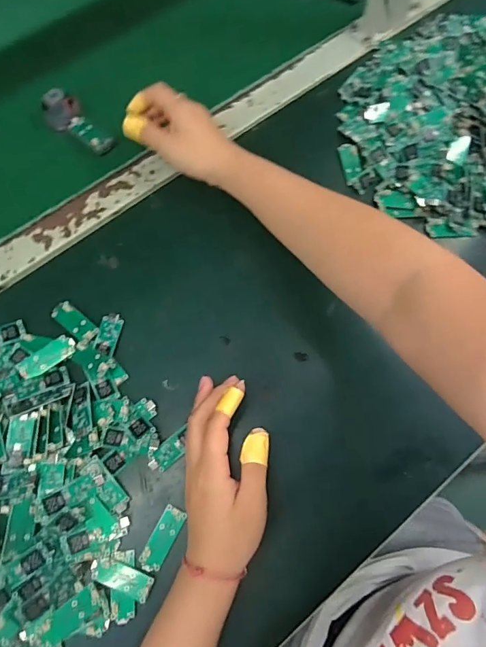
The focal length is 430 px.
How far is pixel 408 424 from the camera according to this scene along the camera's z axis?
0.368 meters

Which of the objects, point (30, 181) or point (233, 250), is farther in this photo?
point (30, 181)

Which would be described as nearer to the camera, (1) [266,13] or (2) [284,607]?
(2) [284,607]

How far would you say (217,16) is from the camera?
675 mm

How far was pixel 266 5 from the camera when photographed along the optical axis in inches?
26.17

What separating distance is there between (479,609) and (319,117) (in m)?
0.476

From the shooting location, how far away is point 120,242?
43.7cm

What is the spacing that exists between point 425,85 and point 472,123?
0.065 meters

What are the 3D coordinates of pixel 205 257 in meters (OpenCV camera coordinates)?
(-0.038, -0.066, 0.433)

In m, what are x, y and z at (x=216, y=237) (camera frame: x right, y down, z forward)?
(-0.026, -0.087, 0.437)

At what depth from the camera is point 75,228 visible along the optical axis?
0.441 metres

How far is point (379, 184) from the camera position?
1.492 feet

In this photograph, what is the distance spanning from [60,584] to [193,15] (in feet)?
2.486

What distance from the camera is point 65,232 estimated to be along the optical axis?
0.442 m

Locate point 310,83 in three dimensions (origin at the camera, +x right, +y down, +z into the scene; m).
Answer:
(0.079, -0.280, 0.508)

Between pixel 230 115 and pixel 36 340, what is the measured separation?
323mm

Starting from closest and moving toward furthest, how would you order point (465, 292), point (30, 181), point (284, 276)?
point (465, 292) → point (284, 276) → point (30, 181)

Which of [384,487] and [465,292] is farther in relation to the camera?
[384,487]

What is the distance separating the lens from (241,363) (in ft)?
1.312

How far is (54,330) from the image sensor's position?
398 mm

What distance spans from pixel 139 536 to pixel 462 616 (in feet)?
0.789

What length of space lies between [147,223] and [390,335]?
26.8cm

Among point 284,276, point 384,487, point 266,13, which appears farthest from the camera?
point 266,13
